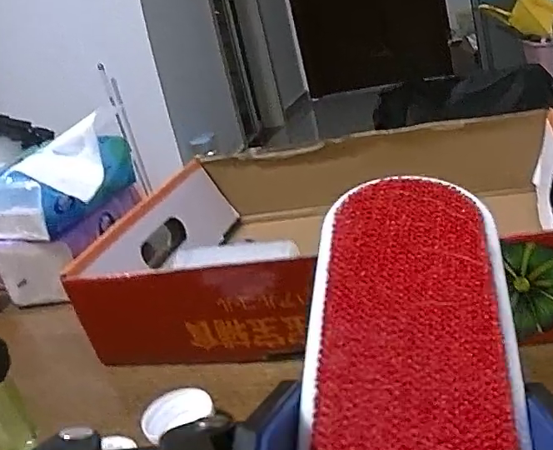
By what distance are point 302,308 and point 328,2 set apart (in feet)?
14.954

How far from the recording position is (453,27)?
14.331 ft

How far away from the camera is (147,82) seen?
280.0 cm

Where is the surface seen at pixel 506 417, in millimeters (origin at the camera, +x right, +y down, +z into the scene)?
(45, 38, 113)

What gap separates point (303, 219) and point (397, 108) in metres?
1.007

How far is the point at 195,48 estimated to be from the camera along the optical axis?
3199mm

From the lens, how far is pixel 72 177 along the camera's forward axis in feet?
1.734

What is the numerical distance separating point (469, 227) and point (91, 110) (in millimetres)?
2971

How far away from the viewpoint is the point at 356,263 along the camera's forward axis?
0.153 metres

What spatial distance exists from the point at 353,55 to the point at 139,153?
2316 millimetres

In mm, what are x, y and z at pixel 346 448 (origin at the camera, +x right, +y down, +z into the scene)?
(12, 43, 113)

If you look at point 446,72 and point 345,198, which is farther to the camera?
point 446,72

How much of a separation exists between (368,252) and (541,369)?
0.185 metres

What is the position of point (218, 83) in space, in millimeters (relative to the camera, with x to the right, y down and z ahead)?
(-343, -786, 3437)

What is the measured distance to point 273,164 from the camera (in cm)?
56.2

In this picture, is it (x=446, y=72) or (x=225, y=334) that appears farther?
(x=446, y=72)

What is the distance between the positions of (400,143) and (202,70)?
289.6cm

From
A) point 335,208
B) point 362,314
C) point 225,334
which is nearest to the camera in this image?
point 362,314

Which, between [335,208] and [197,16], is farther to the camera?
[197,16]

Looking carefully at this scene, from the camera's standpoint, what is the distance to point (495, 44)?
8.968 ft

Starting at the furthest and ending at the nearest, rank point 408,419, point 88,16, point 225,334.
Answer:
point 88,16, point 225,334, point 408,419

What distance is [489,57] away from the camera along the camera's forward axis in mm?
2825

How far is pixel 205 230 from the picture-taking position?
546 millimetres
